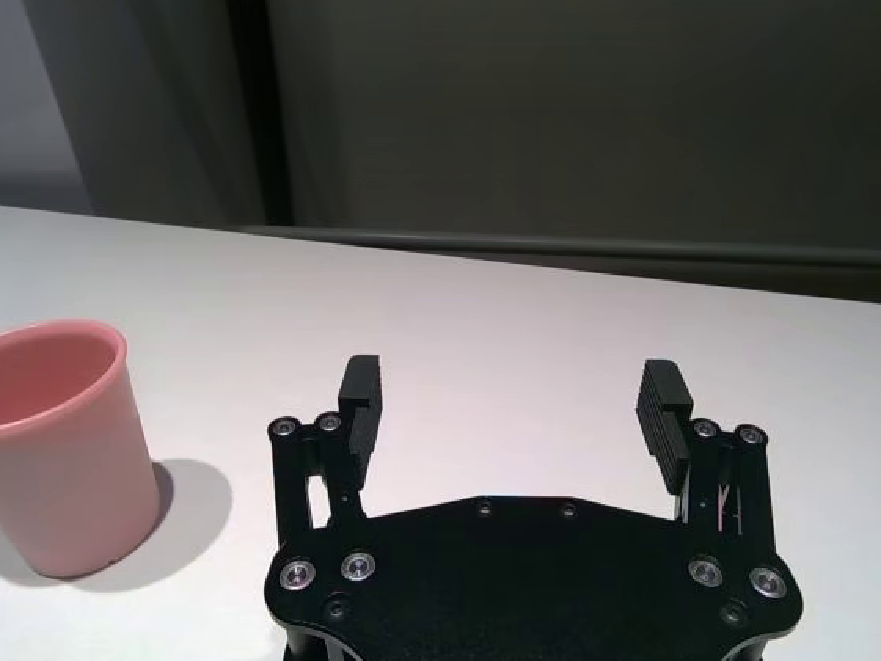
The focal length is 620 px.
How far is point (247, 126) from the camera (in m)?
0.965
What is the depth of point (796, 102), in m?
0.844
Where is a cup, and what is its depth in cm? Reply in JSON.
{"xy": [58, 441], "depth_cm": 20.9}
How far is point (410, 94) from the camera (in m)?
0.895
